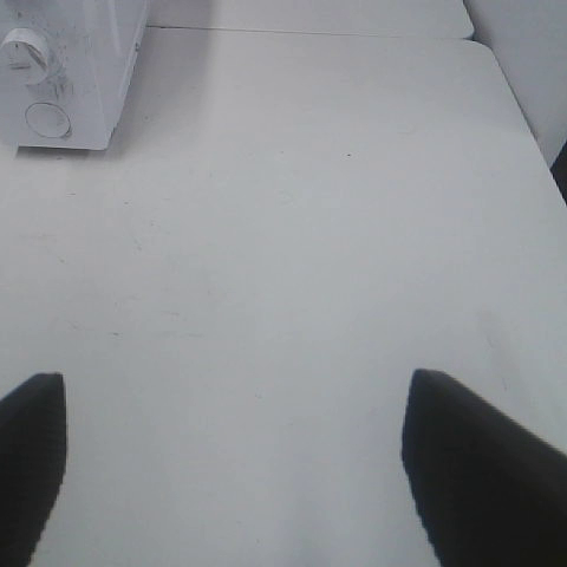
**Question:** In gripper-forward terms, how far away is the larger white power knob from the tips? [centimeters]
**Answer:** 35.8

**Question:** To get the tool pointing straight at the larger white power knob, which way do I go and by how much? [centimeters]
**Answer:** left 14.6, up 5.7

